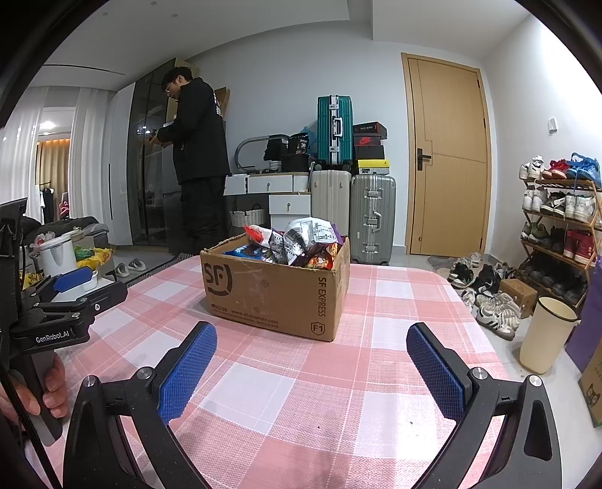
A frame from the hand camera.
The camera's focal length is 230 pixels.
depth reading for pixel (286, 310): 1.1 ft
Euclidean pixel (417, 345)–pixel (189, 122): 5.5 ft
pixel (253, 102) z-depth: 7.9 ft
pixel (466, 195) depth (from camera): 7.4 ft
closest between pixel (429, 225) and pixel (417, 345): Pixel (417, 345)
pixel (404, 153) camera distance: 7.6 ft
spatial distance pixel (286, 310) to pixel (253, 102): 9.9 ft
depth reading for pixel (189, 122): 3.9 ft
